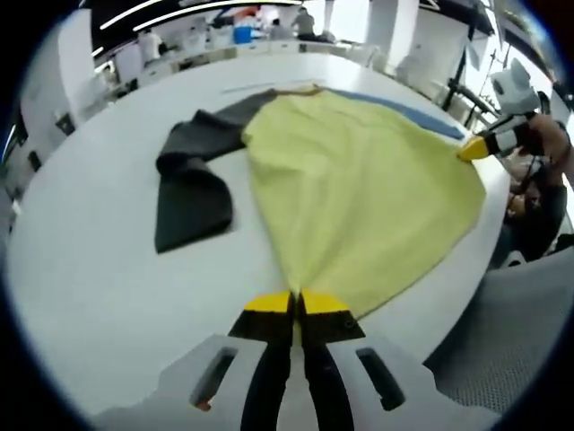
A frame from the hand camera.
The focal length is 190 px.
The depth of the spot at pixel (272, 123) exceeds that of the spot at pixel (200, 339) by 15.7 cm.
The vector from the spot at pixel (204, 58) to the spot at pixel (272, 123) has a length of 467.7 cm.
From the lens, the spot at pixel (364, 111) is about 31.5 cm away.
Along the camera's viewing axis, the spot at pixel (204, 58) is 290.2 cm out.
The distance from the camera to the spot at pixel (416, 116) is 36.5 cm.
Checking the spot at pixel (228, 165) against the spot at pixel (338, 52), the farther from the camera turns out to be the spot at pixel (338, 52).
